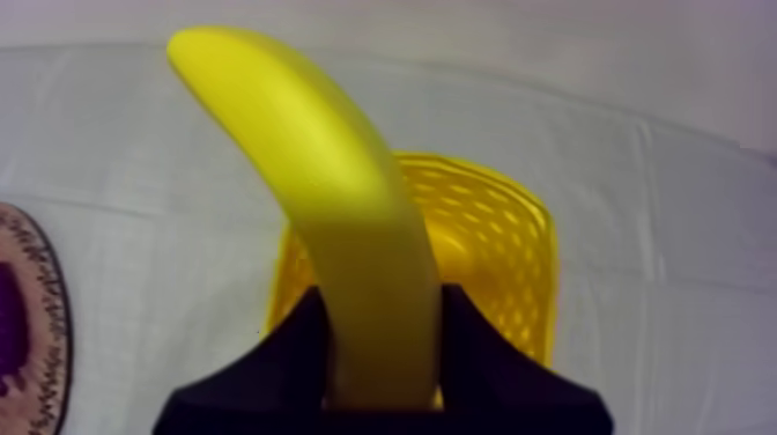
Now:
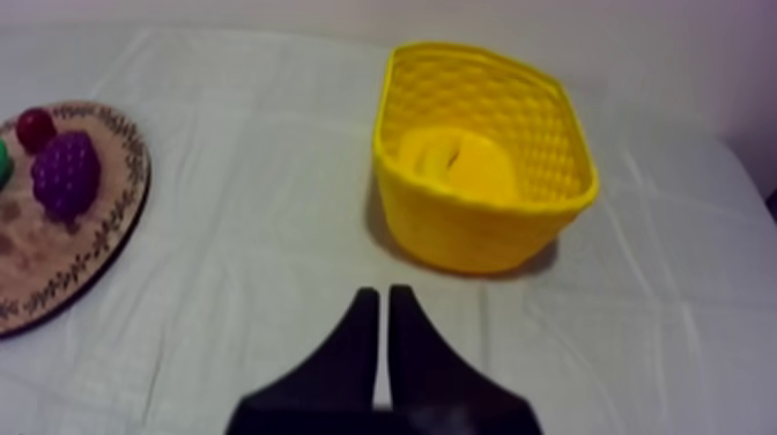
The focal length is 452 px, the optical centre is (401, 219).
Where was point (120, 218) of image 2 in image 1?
[55, 382]
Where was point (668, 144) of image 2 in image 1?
[707, 186]
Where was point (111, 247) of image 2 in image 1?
[55, 414]
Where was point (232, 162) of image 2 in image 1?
[144, 297]
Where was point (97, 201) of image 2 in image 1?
[30, 355]
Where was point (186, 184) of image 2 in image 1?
[104, 330]
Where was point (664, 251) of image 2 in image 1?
[649, 377]
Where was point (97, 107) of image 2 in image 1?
[9, 215]
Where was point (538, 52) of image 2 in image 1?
[551, 56]
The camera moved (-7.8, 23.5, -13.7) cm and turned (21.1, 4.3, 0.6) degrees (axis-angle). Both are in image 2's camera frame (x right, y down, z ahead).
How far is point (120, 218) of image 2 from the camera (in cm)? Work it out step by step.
Same point in image 1: (55, 382)
Lens distortion: too large to triangulate
Depth: about 33.0 cm
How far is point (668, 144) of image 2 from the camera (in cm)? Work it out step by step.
Same point in image 1: (707, 186)
Lens distortion: too large to triangulate
Depth: about 58.3 cm
